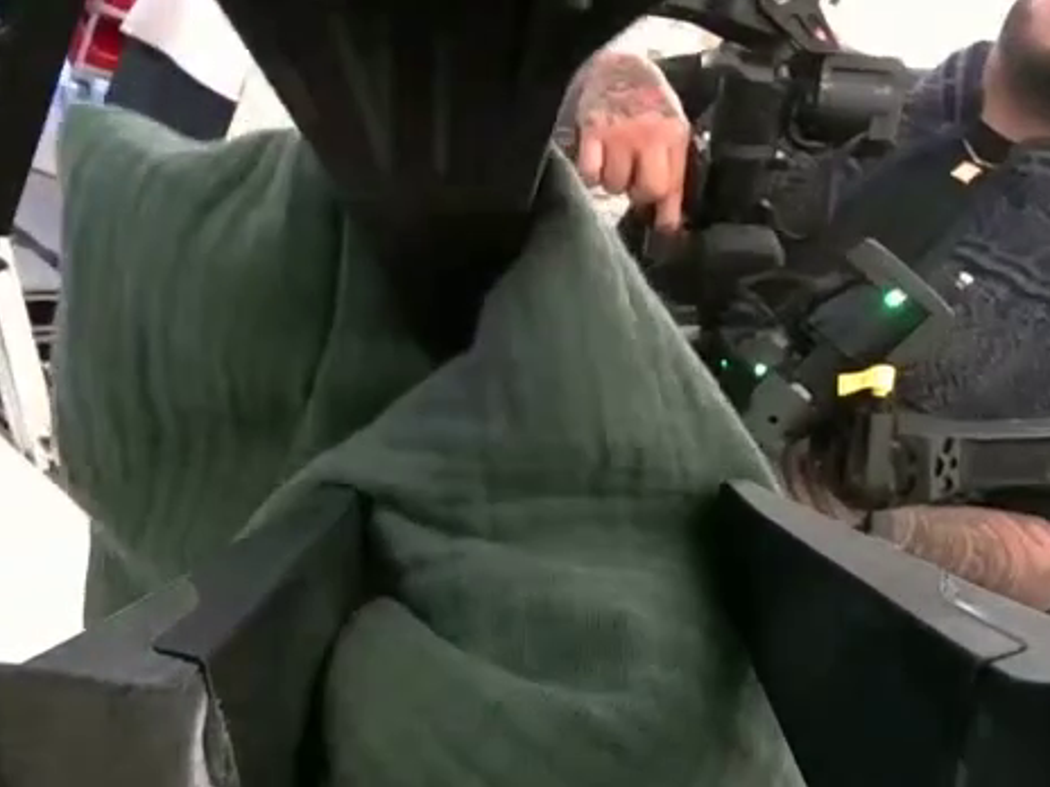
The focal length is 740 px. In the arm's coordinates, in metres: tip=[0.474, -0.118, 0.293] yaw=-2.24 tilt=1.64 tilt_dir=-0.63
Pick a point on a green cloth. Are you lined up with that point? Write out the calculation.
Green cloth: pixel (489, 546)
Where the gripper would land, going straight down: (540, 519)
Offset right in the image ~ -0.009 m
Offset up in the image ~ -0.017 m
Image right, in the arm's axes = (cos(yaw), sin(yaw)) = (cos(-2.24), sin(-2.24)) = (-0.620, -0.784)
Image up, in the arm's axes = (-sin(yaw), cos(yaw)) = (0.784, -0.620)
Move = offset right * image right + offset up * image up = -0.009 * (-0.620, -0.784) + (-0.017) * (0.784, -0.620) = (-0.008, 0.018) m
Target = tip + move = (0.474, -0.118) + (-0.008, 0.018) = (0.466, -0.100) m
Distance to move = sqrt((-0.008)**2 + 0.018**2) = 0.01970 m
Lined up (within 0.02 m)? 0.01970 < 0.02, so yes
